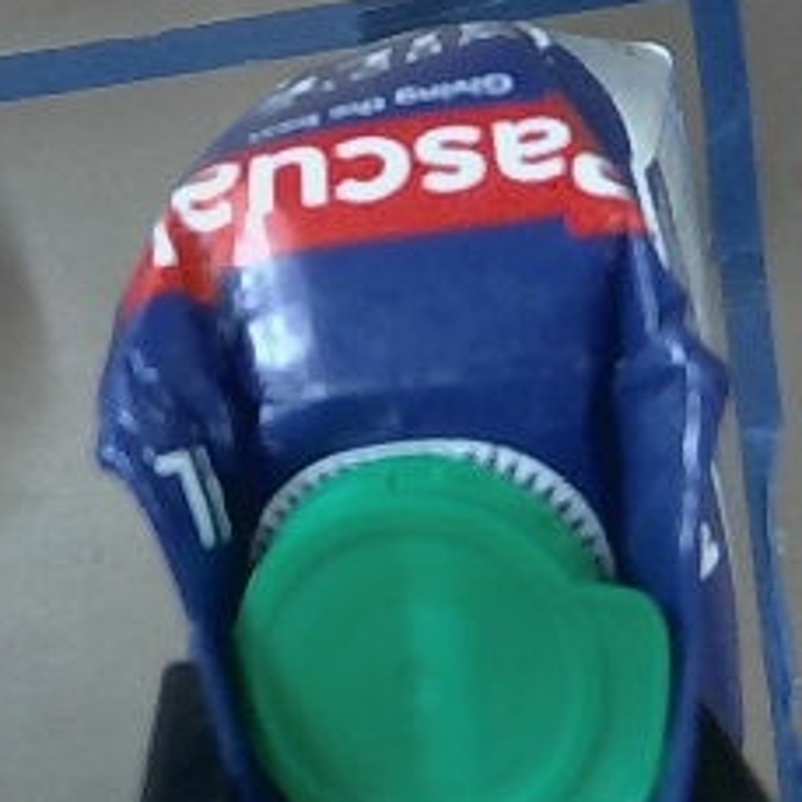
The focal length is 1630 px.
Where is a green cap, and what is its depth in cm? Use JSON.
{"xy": [453, 681], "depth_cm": 12.5}
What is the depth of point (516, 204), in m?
0.136
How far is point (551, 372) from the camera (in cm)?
13.2
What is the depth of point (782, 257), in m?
0.350
